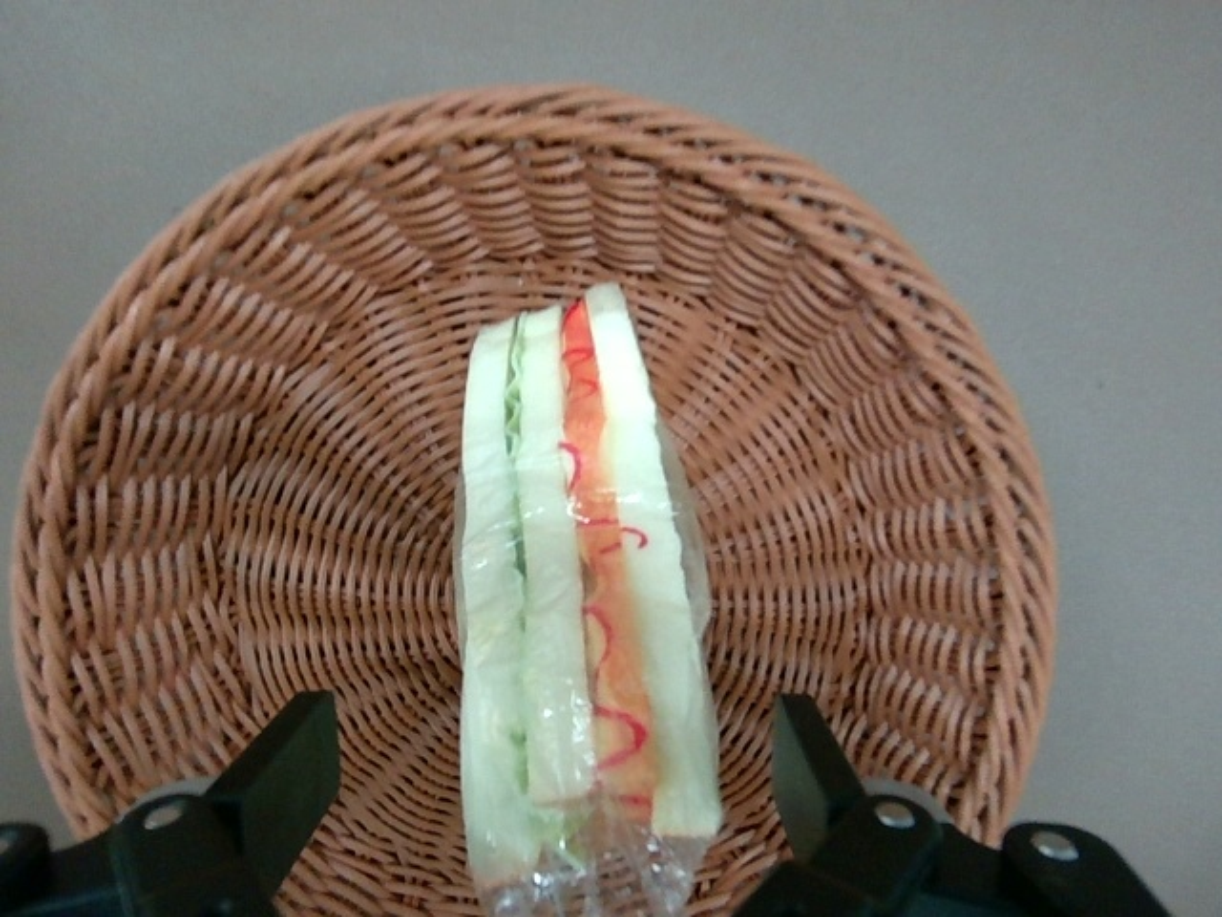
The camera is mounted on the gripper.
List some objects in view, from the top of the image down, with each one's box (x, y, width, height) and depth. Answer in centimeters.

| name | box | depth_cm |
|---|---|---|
| brown wicker basket | [11, 86, 1043, 829] | 24.8 |
| wrapped sandwich | [454, 285, 268, 628] | 13.8 |

